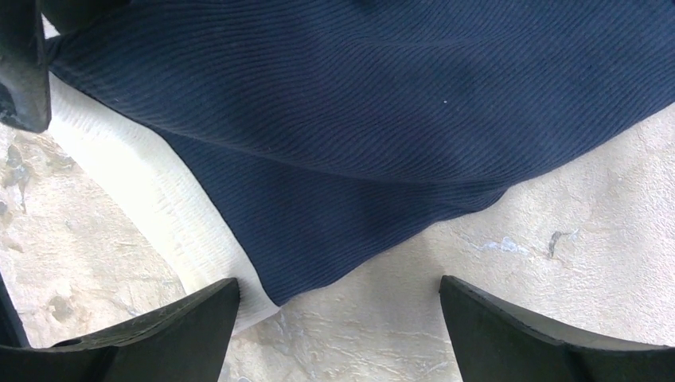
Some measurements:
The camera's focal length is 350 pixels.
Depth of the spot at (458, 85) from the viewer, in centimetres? 13.2 cm
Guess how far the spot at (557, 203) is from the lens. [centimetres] 14.4 cm
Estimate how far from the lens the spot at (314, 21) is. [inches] 5.0 in
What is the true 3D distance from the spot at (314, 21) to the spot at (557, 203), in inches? 4.8 in
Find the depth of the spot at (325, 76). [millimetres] 127 mm
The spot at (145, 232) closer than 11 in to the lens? yes
